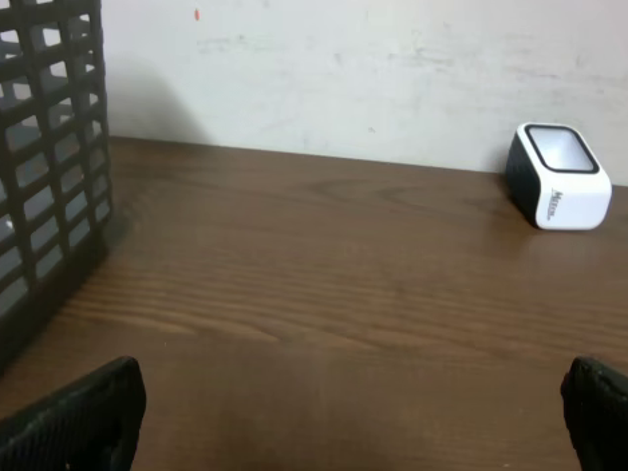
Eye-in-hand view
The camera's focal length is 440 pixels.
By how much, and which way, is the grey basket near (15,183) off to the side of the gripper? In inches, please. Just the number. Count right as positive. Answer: -7.4
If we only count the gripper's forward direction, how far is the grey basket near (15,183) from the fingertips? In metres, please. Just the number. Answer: 0.157
